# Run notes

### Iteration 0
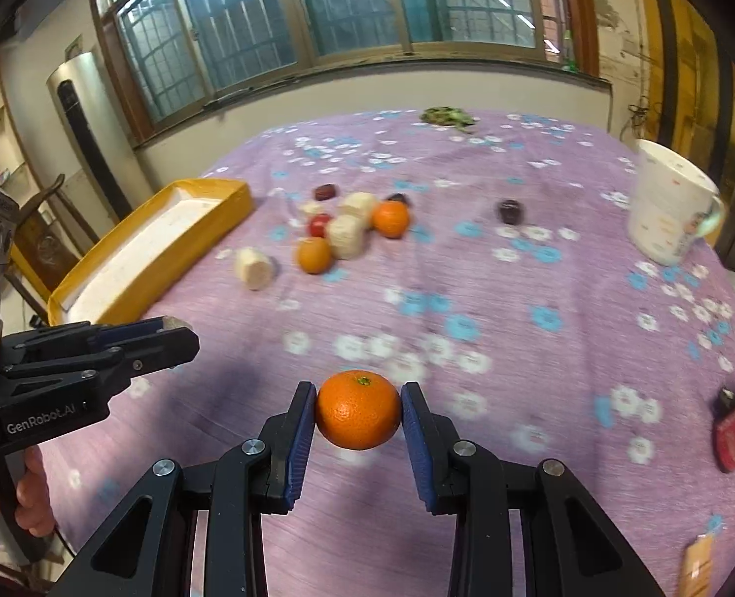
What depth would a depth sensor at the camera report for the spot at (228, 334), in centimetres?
The z-distance from the camera to the spot at (228, 334) is 23 centimeters.

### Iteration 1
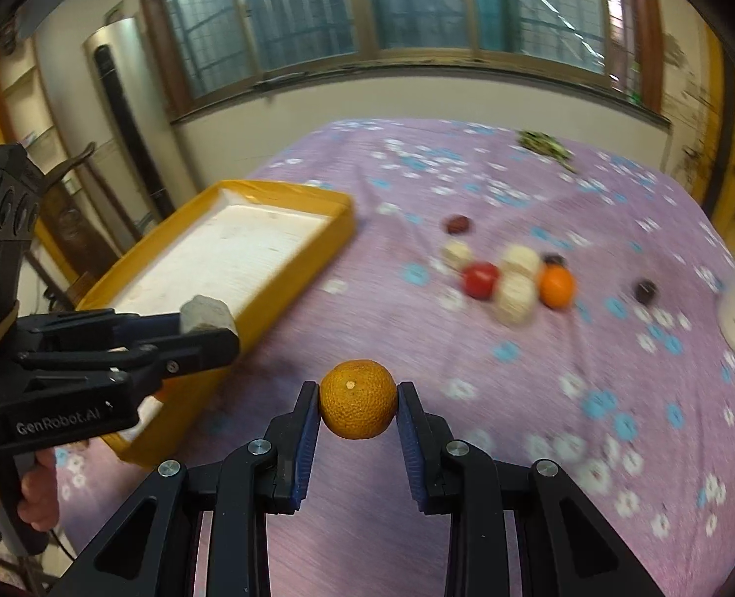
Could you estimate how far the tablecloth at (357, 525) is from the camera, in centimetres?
The z-distance from the camera to the tablecloth at (357, 525) is 13 centimeters.
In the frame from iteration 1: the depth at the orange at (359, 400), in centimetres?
Relative to the camera, the orange at (359, 400) sits at a depth of 10 centimeters.
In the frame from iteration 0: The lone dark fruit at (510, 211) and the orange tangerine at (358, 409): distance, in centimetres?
The straight-line distance between the lone dark fruit at (510, 211) and the orange tangerine at (358, 409) is 24 centimeters.
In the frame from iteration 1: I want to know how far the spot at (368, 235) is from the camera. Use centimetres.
The camera sees the spot at (368, 235) at a depth of 31 centimeters.
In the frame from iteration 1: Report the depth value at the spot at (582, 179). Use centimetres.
The spot at (582, 179) lies at roughly 37 centimeters from the camera.
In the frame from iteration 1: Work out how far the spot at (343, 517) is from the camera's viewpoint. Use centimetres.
The camera sees the spot at (343, 517) at a depth of 14 centimeters.
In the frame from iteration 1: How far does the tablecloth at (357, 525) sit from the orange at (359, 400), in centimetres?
As the crow flies, the orange at (359, 400) to the tablecloth at (357, 525) is 10 centimeters.
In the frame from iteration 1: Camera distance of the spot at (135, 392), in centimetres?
The camera is separated from the spot at (135, 392) by 7 centimeters.
